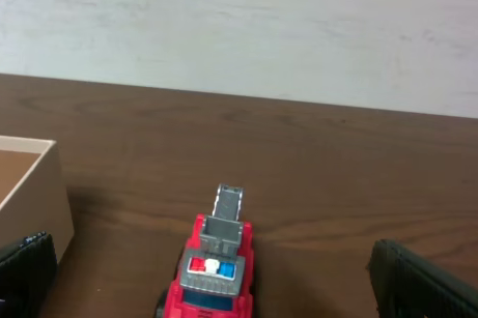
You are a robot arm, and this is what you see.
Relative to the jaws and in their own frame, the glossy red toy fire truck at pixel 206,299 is 0.1 inches to the left, 4.3 inches down and 3.1 inches forward.
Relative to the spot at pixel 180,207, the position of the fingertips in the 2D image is lower.
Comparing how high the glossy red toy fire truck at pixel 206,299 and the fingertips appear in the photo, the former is lower.
